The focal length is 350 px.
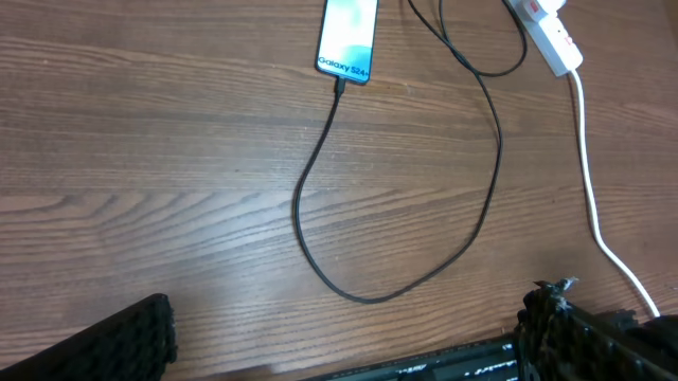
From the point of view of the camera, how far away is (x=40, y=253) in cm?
31.1

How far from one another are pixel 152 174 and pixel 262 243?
5.32 inches

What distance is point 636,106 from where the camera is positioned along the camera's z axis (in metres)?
0.681

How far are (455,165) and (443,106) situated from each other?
9.1 cm

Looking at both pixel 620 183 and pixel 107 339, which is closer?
pixel 107 339

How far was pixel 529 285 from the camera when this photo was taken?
494 millimetres

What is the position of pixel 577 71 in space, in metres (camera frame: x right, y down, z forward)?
(0.448, -0.226, 0.640)

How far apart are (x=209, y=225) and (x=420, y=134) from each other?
300mm

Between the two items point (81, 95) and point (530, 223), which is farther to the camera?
point (530, 223)

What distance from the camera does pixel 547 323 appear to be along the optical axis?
0.086 m

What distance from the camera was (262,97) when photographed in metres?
0.414

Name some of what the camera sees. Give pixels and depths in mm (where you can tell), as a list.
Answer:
- cable (317, 264)
- socket (546, 25): 592 mm
- phone (348, 38): 466 mm

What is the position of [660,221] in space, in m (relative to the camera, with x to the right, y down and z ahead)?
(0.594, 0.056, 0.631)

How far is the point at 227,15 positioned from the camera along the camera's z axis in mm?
421

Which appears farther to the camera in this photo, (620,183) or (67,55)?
(620,183)

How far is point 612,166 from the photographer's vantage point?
0.617 meters

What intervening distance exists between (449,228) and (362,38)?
0.286 m

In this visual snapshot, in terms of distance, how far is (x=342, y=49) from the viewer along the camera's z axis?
18.08 inches
